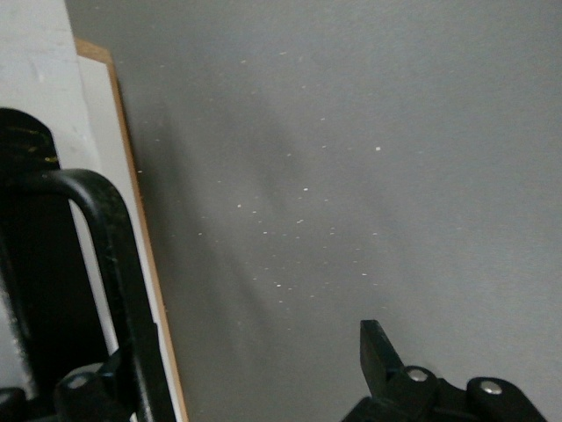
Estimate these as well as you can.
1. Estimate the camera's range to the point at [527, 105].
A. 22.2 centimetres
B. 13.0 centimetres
A.
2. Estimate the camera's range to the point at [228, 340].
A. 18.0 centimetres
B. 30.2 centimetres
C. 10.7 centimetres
B.
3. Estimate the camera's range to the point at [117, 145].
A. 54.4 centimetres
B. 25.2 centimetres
B.
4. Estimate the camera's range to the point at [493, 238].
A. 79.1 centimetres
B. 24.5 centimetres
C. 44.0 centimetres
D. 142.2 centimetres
B.
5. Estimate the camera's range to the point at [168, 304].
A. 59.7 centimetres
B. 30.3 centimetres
B.
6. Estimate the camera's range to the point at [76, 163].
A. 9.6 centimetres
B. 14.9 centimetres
B.
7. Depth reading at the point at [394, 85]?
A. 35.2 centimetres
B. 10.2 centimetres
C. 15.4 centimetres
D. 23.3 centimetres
D.
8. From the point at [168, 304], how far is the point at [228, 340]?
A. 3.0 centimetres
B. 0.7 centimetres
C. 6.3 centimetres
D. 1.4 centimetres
C.
